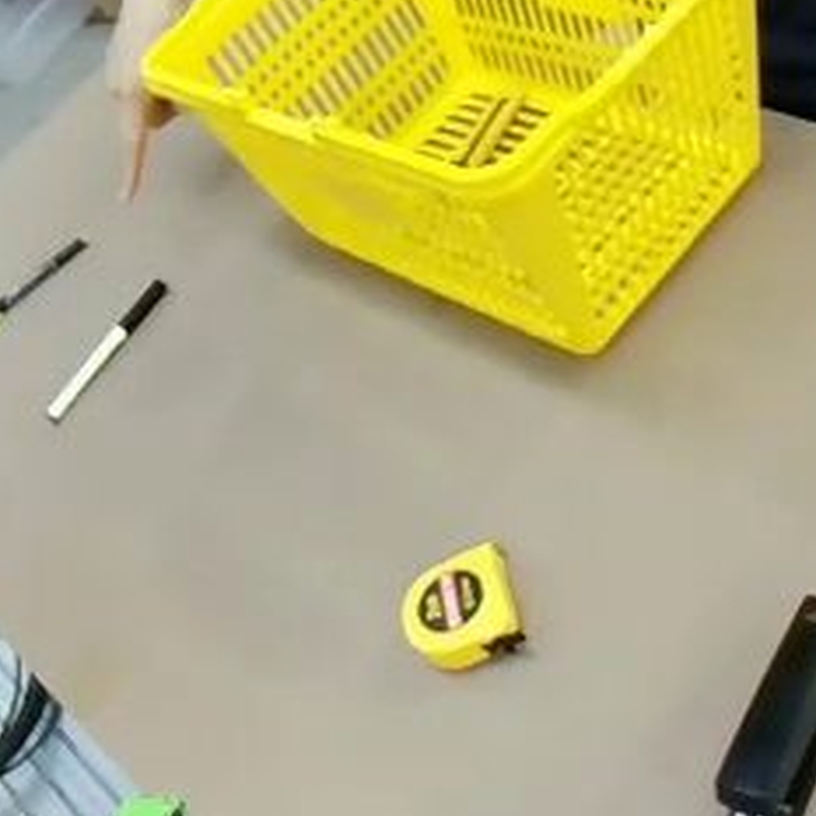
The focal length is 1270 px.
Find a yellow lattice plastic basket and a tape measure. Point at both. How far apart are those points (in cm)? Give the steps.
Yellow lattice plastic basket: pixel (481, 68), depth ~ 94.6 cm
Tape measure: pixel (460, 618), depth ~ 65.8 cm
Difference across the image ~ 37.3 cm
Depth difference = 94.6 - 65.8 = 28.8 cm
Distance = sqrt(difference across the image**2 + depth difference**2) = sqrt(37.3**2 + 28.8**2) = 47.1 cm
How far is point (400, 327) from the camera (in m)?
0.84
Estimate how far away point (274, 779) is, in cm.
66.2
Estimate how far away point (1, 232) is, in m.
1.09
